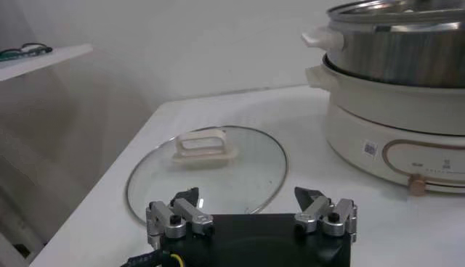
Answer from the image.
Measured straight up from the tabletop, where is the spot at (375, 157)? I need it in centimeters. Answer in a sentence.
The spot at (375, 157) is 4.4 cm above the tabletop.
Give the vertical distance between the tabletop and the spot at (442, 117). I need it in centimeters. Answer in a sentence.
The spot at (442, 117) is 11.8 cm above the tabletop.
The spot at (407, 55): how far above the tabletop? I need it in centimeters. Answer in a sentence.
Relative to the tabletop, the height of the spot at (407, 55) is 18.1 cm.
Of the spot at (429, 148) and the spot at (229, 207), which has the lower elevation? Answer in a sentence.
Of the spot at (429, 148) and the spot at (229, 207), the spot at (229, 207) is lower.
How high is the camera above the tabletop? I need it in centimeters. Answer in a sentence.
The lens's height over the tabletop is 26.0 cm.
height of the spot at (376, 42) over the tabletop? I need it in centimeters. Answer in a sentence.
Relative to the tabletop, the height of the spot at (376, 42) is 19.2 cm.
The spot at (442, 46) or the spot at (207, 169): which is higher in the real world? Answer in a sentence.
The one that's higher is the spot at (442, 46).
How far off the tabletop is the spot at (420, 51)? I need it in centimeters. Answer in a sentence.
The spot at (420, 51) is 18.5 cm above the tabletop.
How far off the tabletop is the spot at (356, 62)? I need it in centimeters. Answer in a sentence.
The spot at (356, 62) is 16.5 cm above the tabletop.
